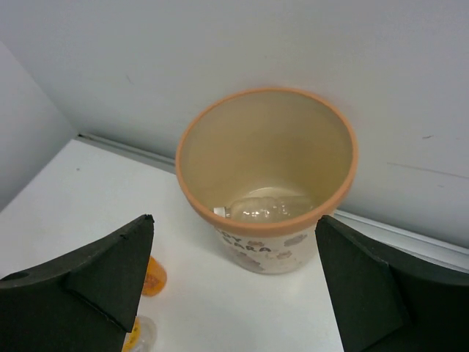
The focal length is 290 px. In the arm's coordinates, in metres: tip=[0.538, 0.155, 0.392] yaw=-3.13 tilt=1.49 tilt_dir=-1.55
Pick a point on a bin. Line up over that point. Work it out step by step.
Bin: at (264, 253)
Going straight down, the gripper lands at: (270, 336)
Error right in the picture ≈ 0.005 m (as if seen from straight overhead; perspective puts the point's pixel left of the landing spot)
Error up in the picture ≈ 0.087 m
Picture right, in the arm's axes = (cos(yaw), sin(yaw)) = (cos(-3.13), sin(-3.13)) = (-1.000, -0.012)
Picture up, in the arm's axes = (-sin(yaw), cos(yaw)) = (0.012, -1.000)
Move = error right × picture right + error up × picture up = 0.005 × (-1.000, -0.012) + 0.087 × (0.012, -1.000) = (-0.004, -0.087) m
Goal = tip + move = (0.538, 0.155) + (-0.004, -0.087) = (0.534, 0.068) m
Length of the move = √((-0.004)² + (-0.087)²) = 0.087 m
Lined up before moving (within 0.02 m)? 0.087 ≥ 0.02, so no
